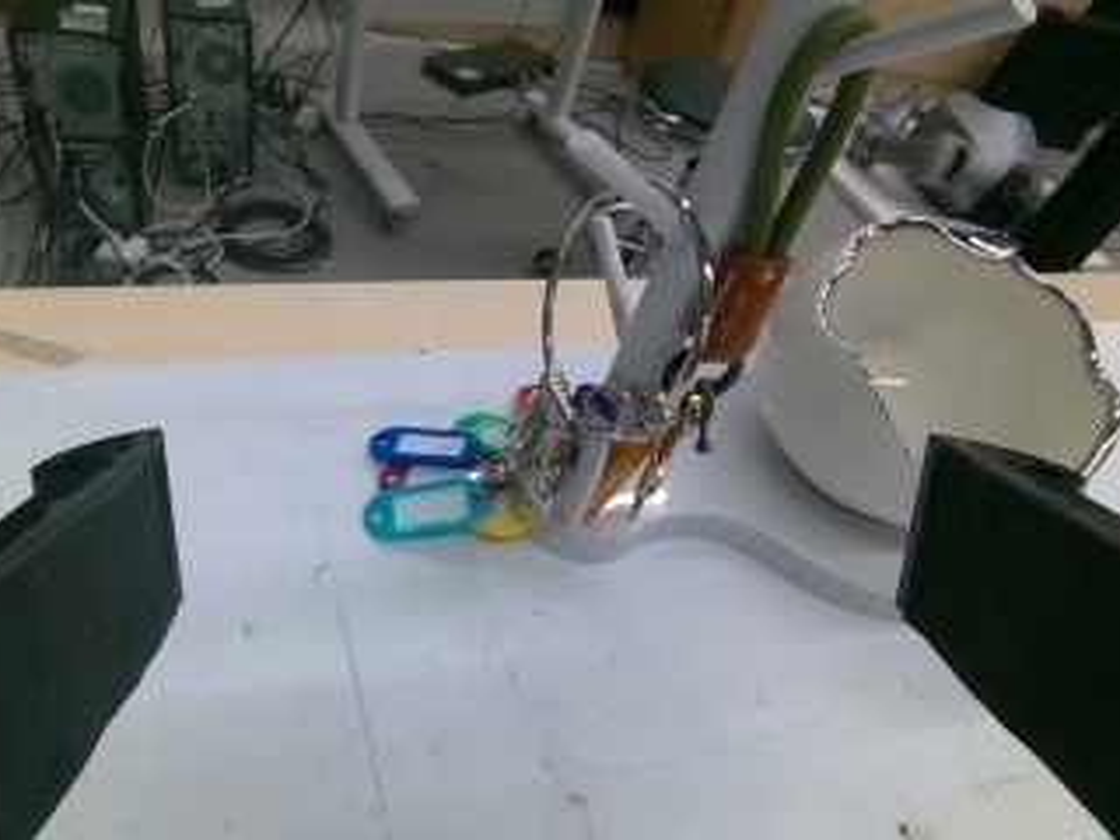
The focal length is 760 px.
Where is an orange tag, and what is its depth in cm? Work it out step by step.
Location: (754, 274)
Opposite edges: (713, 358), (761, 257)
Apparent size = √((761 − 713)² + (358 − 257)²) = 112 px
Real size ≈ 3.5 cm
Distance from the camera = focal length × real size ÷ apparent size = 760 × 3.5 ÷ 112 = 23.8 cm
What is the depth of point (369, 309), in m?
0.42
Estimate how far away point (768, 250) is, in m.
0.22
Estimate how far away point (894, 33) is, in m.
0.17
